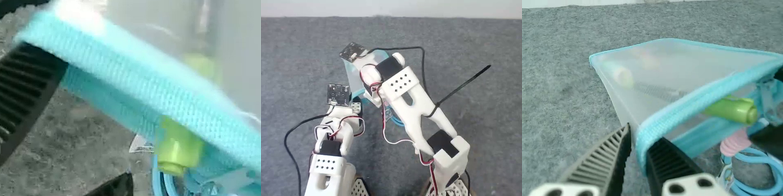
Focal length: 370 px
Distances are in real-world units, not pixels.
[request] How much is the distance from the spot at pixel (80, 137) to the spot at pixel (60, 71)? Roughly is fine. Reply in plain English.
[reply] The spot at pixel (80, 137) and the spot at pixel (60, 71) sit about 0.12 m from each other.
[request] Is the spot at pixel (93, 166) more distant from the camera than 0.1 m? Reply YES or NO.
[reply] YES
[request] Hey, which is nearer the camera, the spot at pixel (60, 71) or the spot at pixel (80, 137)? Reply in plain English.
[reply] Looking at the spot at pixel (60, 71) and the spot at pixel (80, 137), what sits nearer the lens is the spot at pixel (60, 71).
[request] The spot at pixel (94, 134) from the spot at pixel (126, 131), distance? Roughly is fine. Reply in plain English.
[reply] Measured in 3D, the distance from the spot at pixel (94, 134) to the spot at pixel (126, 131) is 0.02 m.
